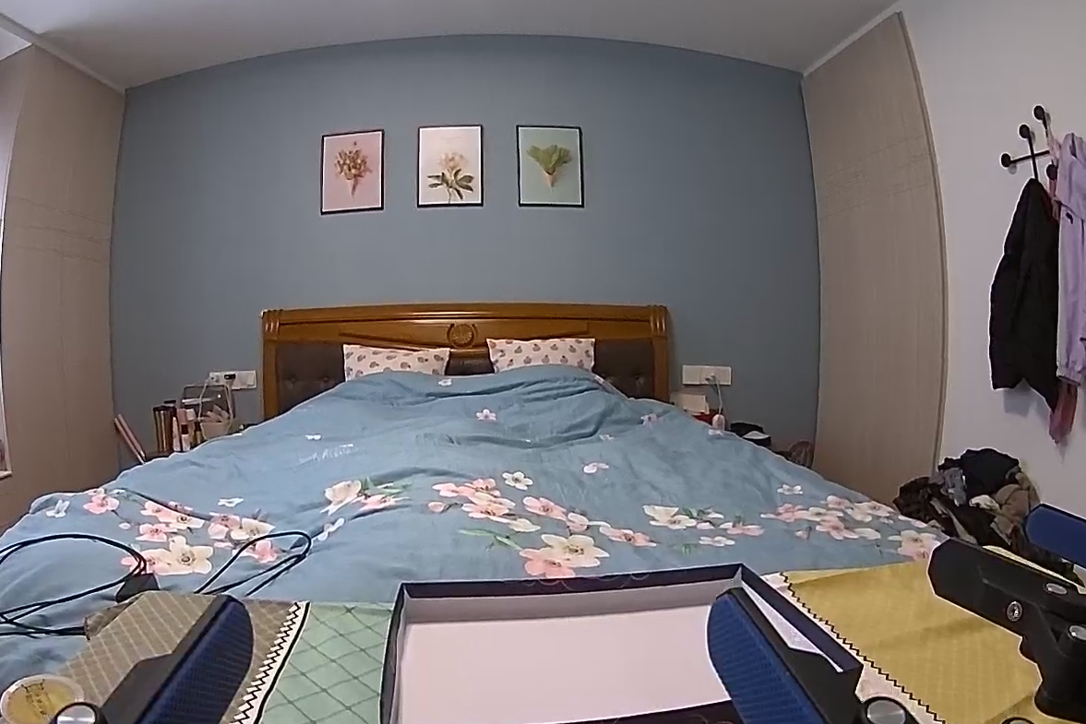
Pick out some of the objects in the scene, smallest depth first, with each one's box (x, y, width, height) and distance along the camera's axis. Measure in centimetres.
- framed flower picture: [417, 125, 66, 82]; 237.1 cm
- framed flower picture: [518, 125, 65, 83]; 237.5 cm
- framed flower picture: [321, 130, 63, 84]; 238.1 cm

